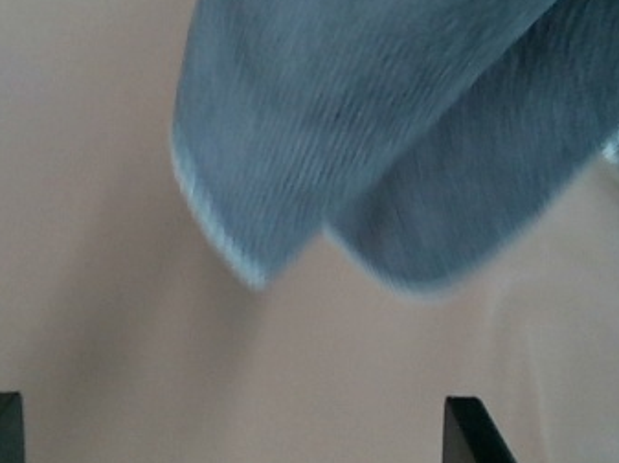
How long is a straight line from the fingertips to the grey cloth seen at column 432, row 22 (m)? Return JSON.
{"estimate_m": 0.137}
